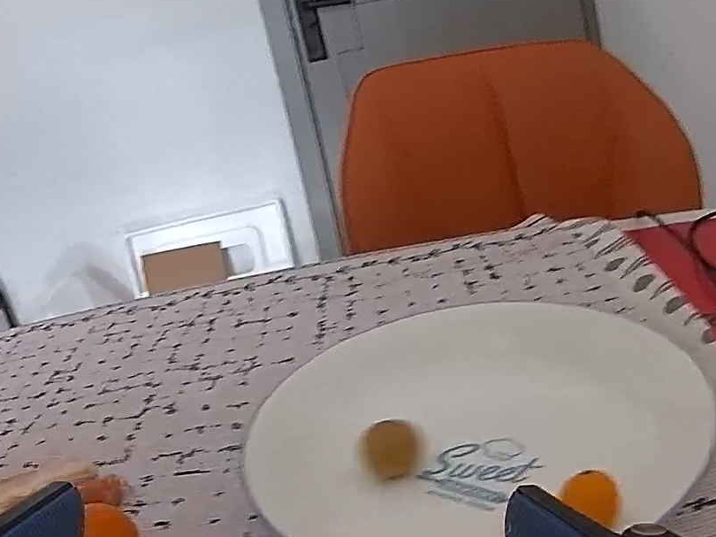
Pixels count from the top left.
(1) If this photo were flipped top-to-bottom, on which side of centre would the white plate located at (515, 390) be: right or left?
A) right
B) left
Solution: A
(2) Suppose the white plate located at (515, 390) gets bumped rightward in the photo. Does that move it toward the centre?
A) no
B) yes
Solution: A
